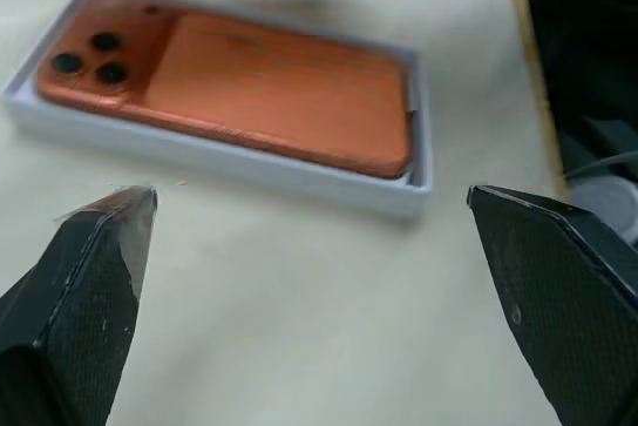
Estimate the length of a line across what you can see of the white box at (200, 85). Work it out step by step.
Real span ~ 17.2 cm
Edge pixels: (35, 47), (430, 138)
Span in pixels = sqrt((430 - 35)**2 + (138 - 47)**2) = 405 px
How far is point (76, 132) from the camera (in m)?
0.180
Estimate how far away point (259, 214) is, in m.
0.171
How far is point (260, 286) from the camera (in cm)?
15.5
